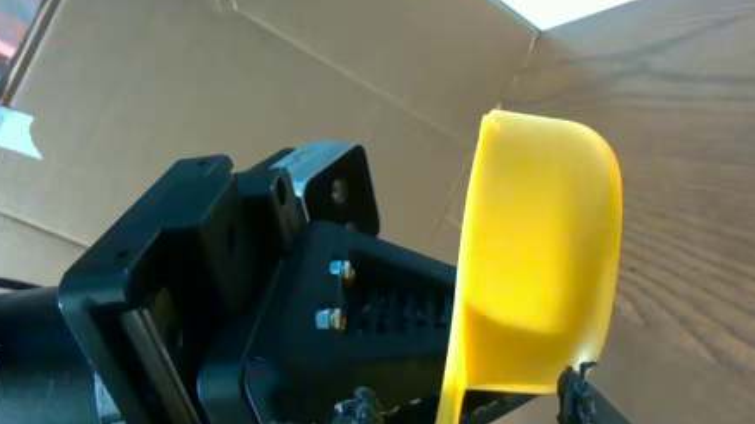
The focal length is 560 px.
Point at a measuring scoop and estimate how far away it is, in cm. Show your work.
Location: (545, 197)
Edges: (452, 328), (600, 351)
Size in pixels = sqrt((600 - 452)^2 + (351 - 328)^2) = 150 px
Real size: about 3.1 cm
Distance from the camera = focal length * real size / size in pixels = 560 * 3.1 / 150 = 11.6 cm
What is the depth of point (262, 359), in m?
0.11
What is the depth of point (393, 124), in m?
0.86
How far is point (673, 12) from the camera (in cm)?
59.2
